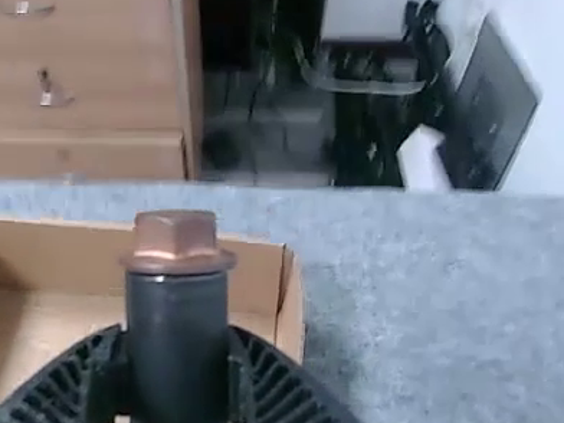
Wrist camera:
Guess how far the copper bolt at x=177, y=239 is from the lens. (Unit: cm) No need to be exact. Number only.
12
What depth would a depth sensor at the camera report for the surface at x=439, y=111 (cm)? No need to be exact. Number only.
124
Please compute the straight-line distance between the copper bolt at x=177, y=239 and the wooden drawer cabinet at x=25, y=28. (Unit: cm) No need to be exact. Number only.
98
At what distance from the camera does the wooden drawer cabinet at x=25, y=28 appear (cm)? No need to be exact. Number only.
98
